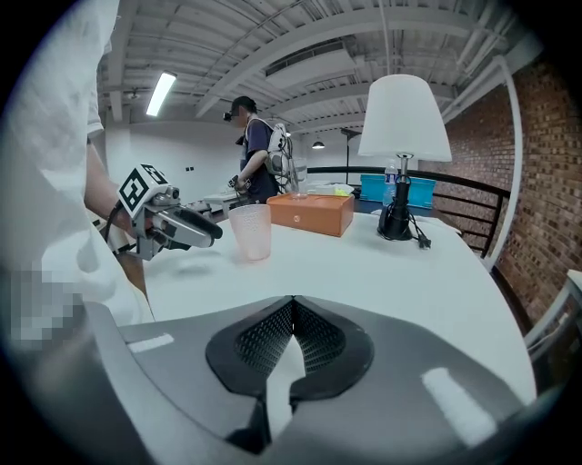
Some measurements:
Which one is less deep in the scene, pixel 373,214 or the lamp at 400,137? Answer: the lamp at 400,137
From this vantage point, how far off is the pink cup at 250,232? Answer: ~22.5 cm
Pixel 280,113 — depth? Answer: ~340.0 cm
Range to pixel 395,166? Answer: ~52.5 cm
